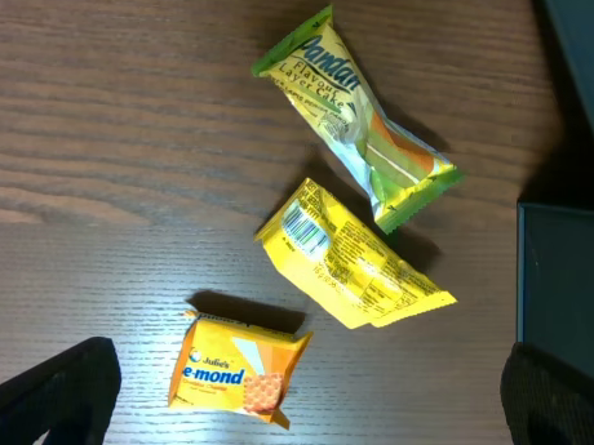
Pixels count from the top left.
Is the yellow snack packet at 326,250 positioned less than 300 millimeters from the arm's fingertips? yes
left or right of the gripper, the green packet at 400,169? Right, judging by the image.
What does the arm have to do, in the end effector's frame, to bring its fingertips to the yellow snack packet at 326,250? Move the gripper 10 millimeters right, 45 millimeters down and 122 millimeters forward.
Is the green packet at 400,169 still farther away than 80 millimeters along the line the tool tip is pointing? yes
